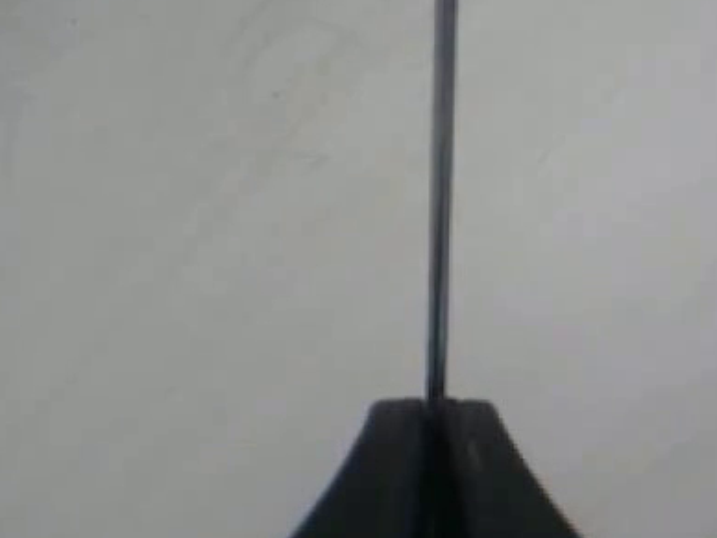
**What's the range from the camera to pixel [588, 169]? In cm, please. Roughly is fine. Answer in JSON.**
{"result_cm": 25}

**What is the depth value of pixel [159, 426]? In cm, please. Roughly is fine. Answer in JSON.**
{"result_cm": 29}

**What's the range from the camera to pixel [546, 206]? In cm, please. Roughly is fine. Answer in JSON.**
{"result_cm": 25}

**distance from camera to pixel [564, 98]? In cm, please. Roughly is fine. Answer in JSON.**
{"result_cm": 24}

**Camera distance of pixel [87, 489]? In cm, please. Roughly is fine. Answer in JSON.**
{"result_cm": 30}

**i need the depth for pixel [407, 296]
In cm, please. Roughly is fine. Answer in JSON.**
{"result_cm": 27}

